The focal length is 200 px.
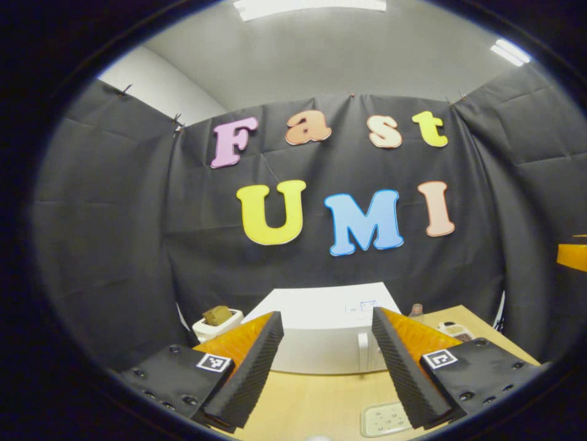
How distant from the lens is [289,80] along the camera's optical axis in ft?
6.277

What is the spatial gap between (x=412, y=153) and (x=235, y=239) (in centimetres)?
105.0

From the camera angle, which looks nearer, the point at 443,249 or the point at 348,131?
the point at 443,249

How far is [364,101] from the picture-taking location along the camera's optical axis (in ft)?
3.086

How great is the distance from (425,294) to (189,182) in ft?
4.708

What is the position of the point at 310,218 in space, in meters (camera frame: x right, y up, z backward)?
(0.076, 0.008, -0.910)

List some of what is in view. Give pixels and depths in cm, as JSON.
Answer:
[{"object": "closed white microwave oven", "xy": [324, 334], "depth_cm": 40.8}]

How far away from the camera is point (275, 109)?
1048 mm

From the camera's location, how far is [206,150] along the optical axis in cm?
104.9

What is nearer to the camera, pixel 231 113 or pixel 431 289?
pixel 431 289

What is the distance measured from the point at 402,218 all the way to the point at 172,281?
127.2 centimetres

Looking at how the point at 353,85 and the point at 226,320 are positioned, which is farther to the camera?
the point at 353,85

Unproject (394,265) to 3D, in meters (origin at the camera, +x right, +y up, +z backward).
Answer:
(0.470, -0.244, -0.813)

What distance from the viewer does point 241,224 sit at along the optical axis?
93.9 centimetres

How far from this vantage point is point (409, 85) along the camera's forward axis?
1.554m

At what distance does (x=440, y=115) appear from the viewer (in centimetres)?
83.1

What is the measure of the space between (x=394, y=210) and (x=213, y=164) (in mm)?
1008

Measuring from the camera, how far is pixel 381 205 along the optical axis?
858mm
